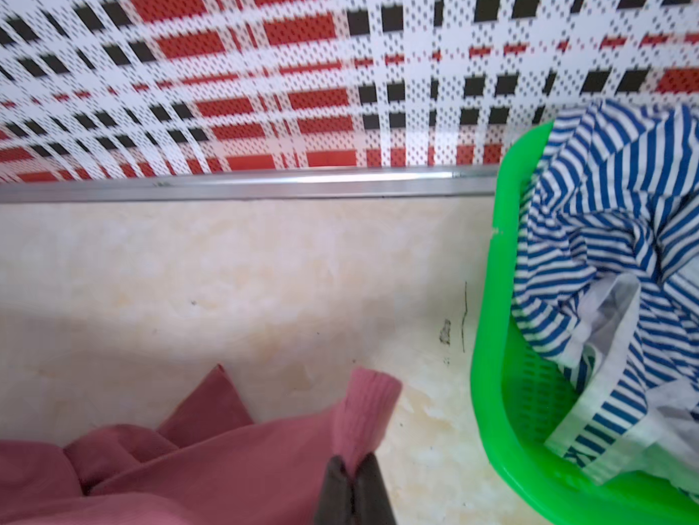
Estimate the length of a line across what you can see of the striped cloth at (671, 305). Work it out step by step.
Physical size ≈ 23.1 cm
Edges: (671, 106), (671, 480)
Size in pixels = 480 - 106 = 374 px
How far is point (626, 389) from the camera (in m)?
0.219
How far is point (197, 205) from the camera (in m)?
0.428
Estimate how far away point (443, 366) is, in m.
0.293
